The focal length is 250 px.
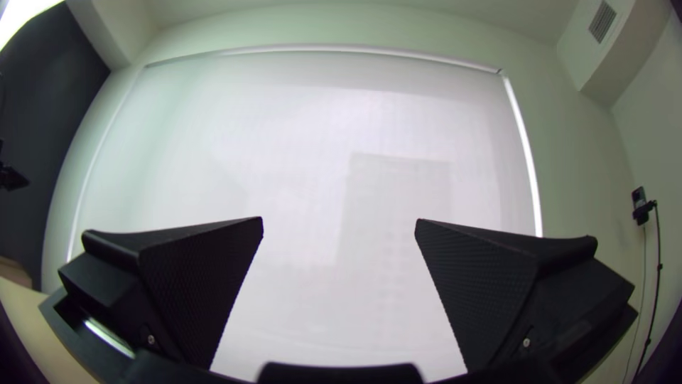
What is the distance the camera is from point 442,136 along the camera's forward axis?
27.18 inches

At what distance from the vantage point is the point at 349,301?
51.1cm

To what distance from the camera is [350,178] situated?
651 mm

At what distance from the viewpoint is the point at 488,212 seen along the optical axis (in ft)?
1.891

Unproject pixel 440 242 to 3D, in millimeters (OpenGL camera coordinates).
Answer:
(38, -30, -83)

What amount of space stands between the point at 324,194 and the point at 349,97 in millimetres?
338

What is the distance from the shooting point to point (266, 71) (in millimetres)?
868

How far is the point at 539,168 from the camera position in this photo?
606 millimetres

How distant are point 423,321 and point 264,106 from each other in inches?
31.27

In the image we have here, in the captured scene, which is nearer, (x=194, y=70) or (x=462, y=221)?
(x=462, y=221)

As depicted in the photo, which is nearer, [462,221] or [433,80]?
[462,221]

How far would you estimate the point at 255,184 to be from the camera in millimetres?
658

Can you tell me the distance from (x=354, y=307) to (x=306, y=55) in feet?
2.883

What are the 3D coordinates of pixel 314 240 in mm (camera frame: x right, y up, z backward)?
(-63, -194, -583)

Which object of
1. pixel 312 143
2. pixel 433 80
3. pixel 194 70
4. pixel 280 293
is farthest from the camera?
pixel 194 70

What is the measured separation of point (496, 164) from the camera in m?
0.636

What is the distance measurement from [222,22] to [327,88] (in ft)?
2.782

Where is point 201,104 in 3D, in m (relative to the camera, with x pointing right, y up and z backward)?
(-0.535, 0.222, -0.819)

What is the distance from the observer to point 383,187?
63.4 cm

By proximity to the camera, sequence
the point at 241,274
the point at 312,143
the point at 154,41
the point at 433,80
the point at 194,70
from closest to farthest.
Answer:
the point at 241,274 < the point at 312,143 < the point at 433,80 < the point at 194,70 < the point at 154,41

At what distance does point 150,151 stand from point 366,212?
83.1cm

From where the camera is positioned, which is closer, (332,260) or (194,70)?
(332,260)

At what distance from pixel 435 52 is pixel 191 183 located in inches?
38.94
